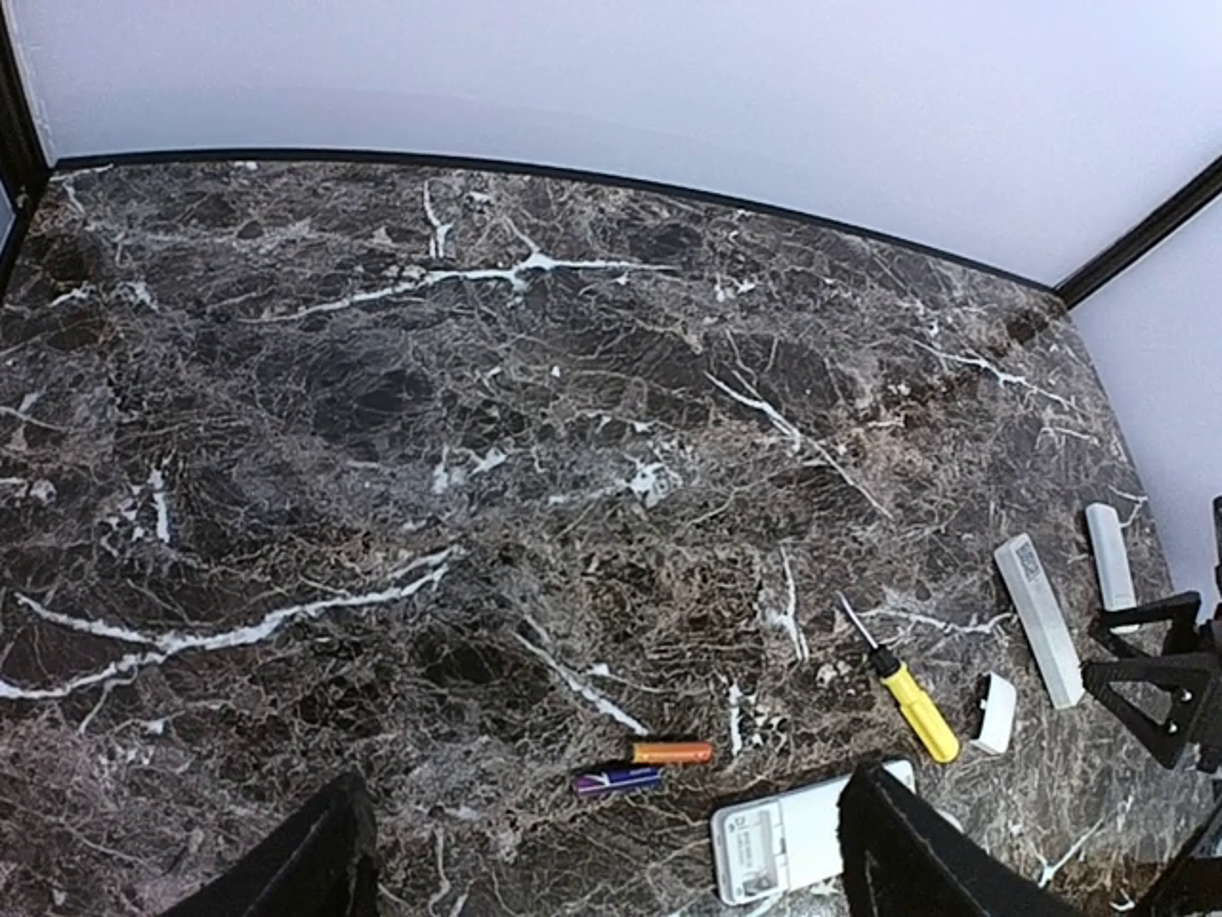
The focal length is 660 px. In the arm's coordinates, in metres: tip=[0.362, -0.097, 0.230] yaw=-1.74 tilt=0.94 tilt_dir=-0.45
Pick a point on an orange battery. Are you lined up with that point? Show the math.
Orange battery: pixel (646, 753)
Where the gripper would land if lowered straight down: (440, 779)
Offset right in the image: about 0.099 m
Offset up in the image: about 0.015 m
Image right, in the arm's axes = (cos(yaw), sin(yaw)) = (cos(-1.74), sin(-1.74)) = (-0.168, -0.986)
Image up, in the arm's axes = (-sin(yaw), cos(yaw)) = (0.986, -0.168)
Move = offset right * image right + offset up * image up = 0.099 * (-0.168, -0.986) + 0.015 * (0.986, -0.168) = (-0.002, -0.100) m
New position = tip + move = (0.362, -0.097) + (-0.002, -0.100) = (0.360, -0.197) m
Distance to move = sqrt((-0.002)^2 + (-0.100)^2) = 0.100 m
Lined up (within 0.02 m)? 0.100 >= 0.02, so no
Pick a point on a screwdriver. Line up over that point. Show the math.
Screwdriver: pixel (913, 702)
Where the gripper would land if lowered straight down: (440, 779)
Offset right in the image: about 0.281 m
Offset up in the image: about 0.033 m
Image right, in the arm's axes = (cos(yaw), sin(yaw)) = (cos(-1.74), sin(-1.74)) = (-0.168, -0.986)
Image up, in the arm's axes = (-sin(yaw), cos(yaw)) = (0.986, -0.168)
Move = offset right * image right + offset up * image up = 0.281 * (-0.168, -0.986) + 0.033 * (0.986, -0.168) = (-0.015, -0.283) m
New position = tip + move = (0.362, -0.097) + (-0.015, -0.283) = (0.347, -0.380) m
Distance to move = sqrt((-0.015)^2 + (-0.283)^2) = 0.283 m
Lined up to begin with (within 0.02 m)? 0.283 >= 0.02, so no
